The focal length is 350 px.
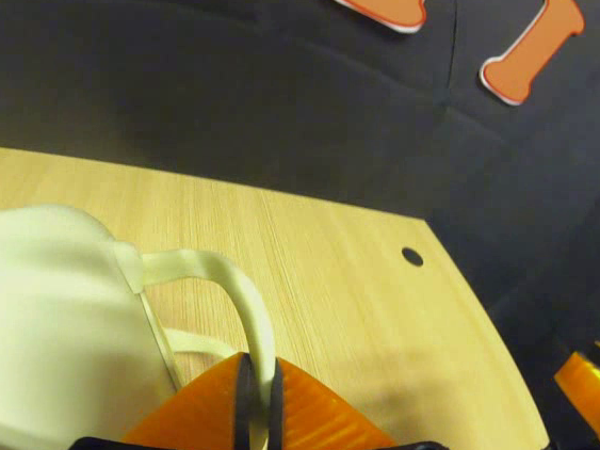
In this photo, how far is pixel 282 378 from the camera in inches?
4.79

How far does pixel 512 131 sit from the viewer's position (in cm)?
53.6

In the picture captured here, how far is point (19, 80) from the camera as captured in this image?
0.320 m

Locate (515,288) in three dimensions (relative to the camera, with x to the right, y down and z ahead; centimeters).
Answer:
(56.8, 18.4, 75.1)

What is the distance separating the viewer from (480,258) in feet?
2.411

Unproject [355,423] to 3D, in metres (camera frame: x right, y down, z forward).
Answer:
(0.019, 0.070, 0.089)

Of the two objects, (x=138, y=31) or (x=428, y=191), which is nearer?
(x=138, y=31)

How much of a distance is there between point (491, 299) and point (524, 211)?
12.15 inches

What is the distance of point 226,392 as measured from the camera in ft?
0.346

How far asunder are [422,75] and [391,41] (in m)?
0.086

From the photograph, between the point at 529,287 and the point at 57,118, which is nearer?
the point at 57,118

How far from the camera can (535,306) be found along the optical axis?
0.756 m

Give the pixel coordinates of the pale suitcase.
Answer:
[6,367]

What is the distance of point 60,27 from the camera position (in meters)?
0.279

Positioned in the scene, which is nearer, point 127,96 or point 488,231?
point 127,96

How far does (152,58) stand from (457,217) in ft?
2.168

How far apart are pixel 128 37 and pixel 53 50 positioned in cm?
10.9

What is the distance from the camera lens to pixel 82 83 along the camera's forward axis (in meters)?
0.364
